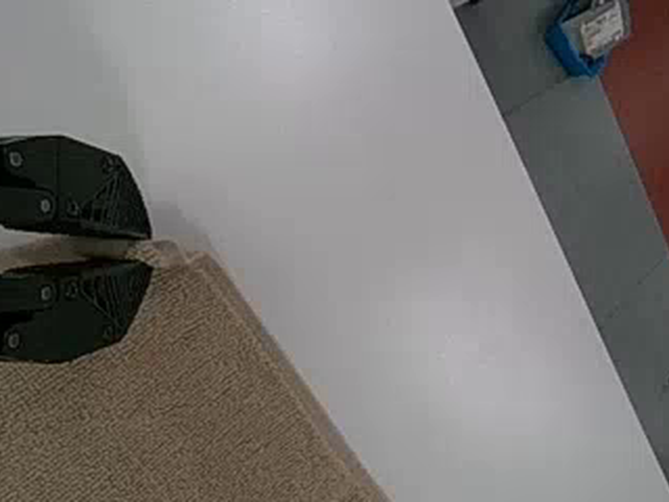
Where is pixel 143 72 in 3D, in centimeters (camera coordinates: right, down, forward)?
(-8.9, -8.3, 20.4)

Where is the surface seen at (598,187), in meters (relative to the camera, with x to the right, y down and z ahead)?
(0.972, -0.236, 1.728)

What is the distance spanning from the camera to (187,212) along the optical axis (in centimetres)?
21.0

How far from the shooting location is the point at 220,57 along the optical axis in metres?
0.223

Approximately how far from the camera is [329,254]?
246 mm

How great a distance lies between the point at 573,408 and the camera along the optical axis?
33.4 cm

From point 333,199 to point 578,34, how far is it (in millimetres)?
1714

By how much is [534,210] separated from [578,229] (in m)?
1.507

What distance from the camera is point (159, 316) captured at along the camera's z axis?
0.202m

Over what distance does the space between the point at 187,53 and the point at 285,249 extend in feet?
0.354

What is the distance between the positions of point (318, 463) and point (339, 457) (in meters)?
0.012

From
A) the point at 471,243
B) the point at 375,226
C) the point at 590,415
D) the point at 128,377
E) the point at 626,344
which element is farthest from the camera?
the point at 626,344

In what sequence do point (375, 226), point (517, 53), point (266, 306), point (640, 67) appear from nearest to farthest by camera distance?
point (266, 306) → point (375, 226) → point (517, 53) → point (640, 67)

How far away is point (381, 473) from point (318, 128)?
0.637 feet

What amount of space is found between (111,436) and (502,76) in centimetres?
161.8

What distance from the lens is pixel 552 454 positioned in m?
0.321

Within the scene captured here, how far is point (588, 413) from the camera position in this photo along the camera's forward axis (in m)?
0.341

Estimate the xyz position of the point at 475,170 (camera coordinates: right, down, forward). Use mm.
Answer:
(91, -53, 302)

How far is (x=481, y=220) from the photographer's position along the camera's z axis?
30.1 centimetres

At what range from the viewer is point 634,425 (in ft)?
1.205

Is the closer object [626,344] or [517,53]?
[517,53]

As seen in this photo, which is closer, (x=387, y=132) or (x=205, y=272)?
(x=205, y=272)

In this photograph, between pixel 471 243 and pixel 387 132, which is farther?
pixel 471 243
